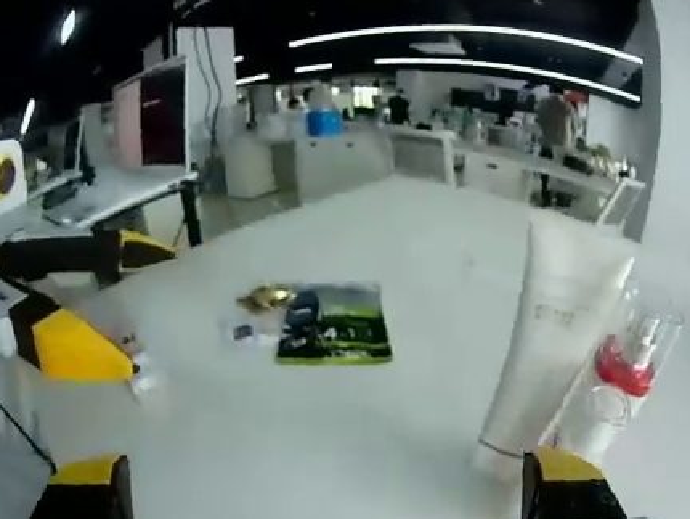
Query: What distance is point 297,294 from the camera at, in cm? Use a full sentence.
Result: From the lens, point 297,294 is about 43.9 cm away.
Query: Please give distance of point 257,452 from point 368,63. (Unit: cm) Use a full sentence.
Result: A straight line from point 257,452 to point 368,63 would be 536.9 cm long.
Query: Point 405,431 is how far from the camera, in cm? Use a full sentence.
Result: In this image, the depth of point 405,431 is roughly 24.7 cm.
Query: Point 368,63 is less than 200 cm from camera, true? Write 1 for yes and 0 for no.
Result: 0
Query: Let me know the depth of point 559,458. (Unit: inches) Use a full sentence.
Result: From the viewpoint of this photo, point 559,458 is 3.2 in away.
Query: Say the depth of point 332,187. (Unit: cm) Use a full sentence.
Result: Point 332,187 lies at roughly 285.4 cm from the camera.
